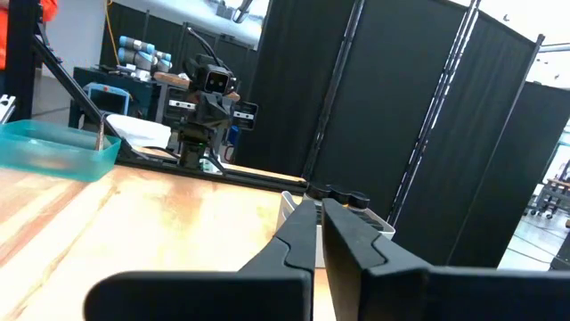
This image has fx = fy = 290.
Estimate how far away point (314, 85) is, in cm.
148.8
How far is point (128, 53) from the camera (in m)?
2.62
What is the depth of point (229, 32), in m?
4.91
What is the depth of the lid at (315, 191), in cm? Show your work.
Real size ≈ 4.2 cm
Edges: (307, 188), (327, 195)
Size in pixels = √((327 - 307)² + (195 - 188)²) = 21 px
Depth = focal length · real size / size in pixels = 290 · 4.2 / 21 = 58.0 cm
